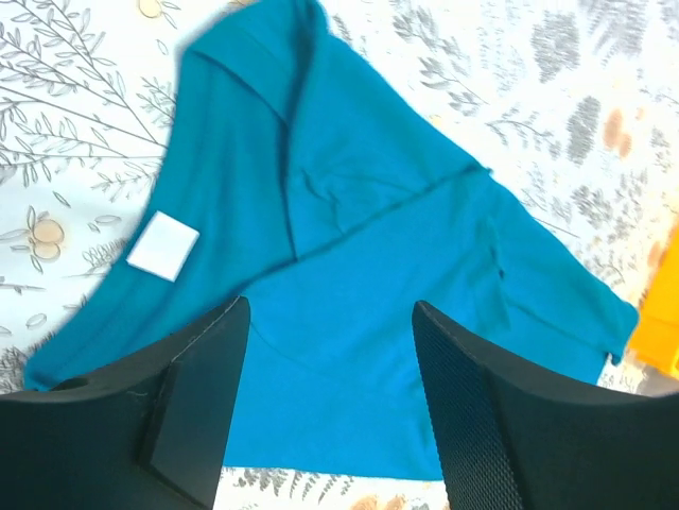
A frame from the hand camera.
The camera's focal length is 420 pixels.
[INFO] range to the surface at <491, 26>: 27 cm
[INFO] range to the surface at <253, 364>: 22 cm
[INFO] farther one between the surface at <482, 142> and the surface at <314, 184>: the surface at <482, 142>
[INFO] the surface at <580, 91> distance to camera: 35 cm
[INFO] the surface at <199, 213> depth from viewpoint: 19 cm
